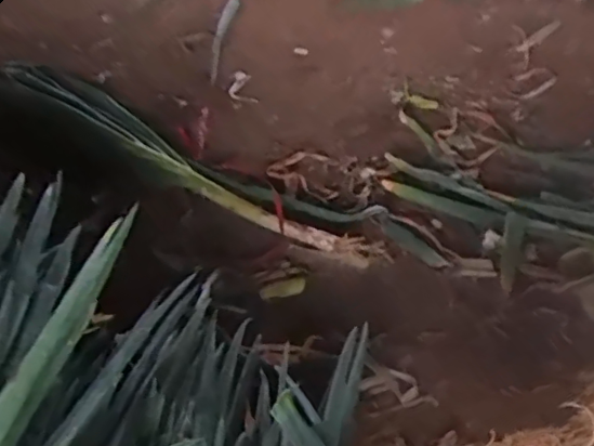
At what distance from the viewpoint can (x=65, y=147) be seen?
42.06 inches

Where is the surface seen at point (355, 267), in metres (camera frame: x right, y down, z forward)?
(0.079, 0.061, 0.864)

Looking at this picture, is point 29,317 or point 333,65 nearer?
point 29,317

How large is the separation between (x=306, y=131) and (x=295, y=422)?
0.678m

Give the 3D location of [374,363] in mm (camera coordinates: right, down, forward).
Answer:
(93, 167, 754)

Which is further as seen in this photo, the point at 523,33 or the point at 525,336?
the point at 523,33

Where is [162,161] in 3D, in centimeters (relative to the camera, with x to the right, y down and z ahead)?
(-21.6, -9.9, 102.3)

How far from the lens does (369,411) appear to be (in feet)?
2.352

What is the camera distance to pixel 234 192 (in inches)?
38.24

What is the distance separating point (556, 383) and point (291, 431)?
0.348 m

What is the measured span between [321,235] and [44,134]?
0.534m

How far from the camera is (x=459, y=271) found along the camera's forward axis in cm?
85.2

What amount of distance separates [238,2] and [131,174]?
2.186 ft

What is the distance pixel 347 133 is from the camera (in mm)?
1110

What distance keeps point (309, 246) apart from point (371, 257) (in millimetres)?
88

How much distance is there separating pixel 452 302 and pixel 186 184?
436mm

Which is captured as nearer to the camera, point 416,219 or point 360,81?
point 416,219

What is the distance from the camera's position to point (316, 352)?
0.762 m

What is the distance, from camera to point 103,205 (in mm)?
997

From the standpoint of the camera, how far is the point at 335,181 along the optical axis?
1013mm

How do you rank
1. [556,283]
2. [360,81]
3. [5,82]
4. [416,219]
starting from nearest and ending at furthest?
[556,283] → [416,219] → [5,82] → [360,81]

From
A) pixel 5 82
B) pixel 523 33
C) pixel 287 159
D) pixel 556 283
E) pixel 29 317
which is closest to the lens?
pixel 29 317

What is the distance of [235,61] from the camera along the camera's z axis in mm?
1303
